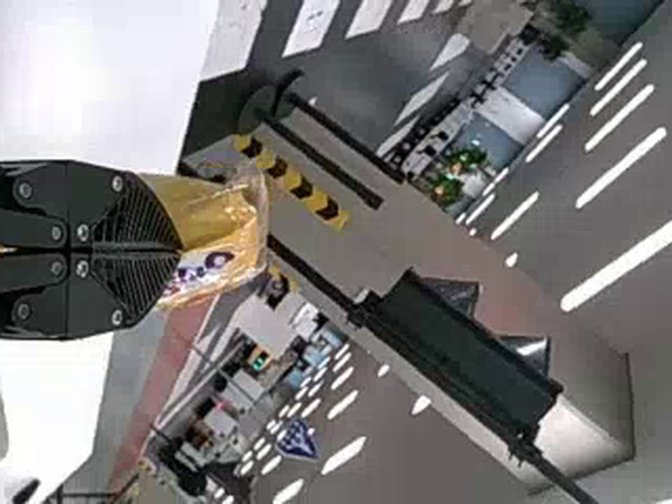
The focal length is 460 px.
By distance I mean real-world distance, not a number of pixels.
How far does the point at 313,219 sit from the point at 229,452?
32.966 feet

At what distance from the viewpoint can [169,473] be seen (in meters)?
7.844

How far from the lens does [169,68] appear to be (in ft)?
1.535

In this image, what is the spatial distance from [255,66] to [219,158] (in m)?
0.600

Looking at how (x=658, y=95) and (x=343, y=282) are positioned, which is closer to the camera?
(x=343, y=282)

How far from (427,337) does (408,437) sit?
413.9 centimetres

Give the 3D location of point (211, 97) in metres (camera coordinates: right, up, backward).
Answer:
(-0.575, 0.709, -2.059)

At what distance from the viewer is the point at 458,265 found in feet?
9.092

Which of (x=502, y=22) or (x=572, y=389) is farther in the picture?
(x=502, y=22)

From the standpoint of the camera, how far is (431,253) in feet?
8.925

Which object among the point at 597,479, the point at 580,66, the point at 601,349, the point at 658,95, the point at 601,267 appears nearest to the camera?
the point at 597,479

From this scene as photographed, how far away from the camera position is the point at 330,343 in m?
14.518

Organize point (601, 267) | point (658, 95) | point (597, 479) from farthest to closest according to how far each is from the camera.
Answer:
point (658, 95) → point (601, 267) → point (597, 479)

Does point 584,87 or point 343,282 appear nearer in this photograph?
point 343,282

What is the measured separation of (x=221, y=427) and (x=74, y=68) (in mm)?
10580

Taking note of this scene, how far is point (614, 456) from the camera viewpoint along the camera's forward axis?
7.922 ft

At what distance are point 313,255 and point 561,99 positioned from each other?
12.644 metres

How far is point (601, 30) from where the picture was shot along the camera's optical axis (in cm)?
1178.4

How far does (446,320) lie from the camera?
1.717 metres

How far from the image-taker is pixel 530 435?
1707 mm

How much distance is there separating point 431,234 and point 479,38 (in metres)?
4.138

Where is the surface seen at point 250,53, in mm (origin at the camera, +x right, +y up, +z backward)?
(-396, 922, -2085)

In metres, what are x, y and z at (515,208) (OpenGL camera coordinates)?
(3.507, 0.845, -9.074)
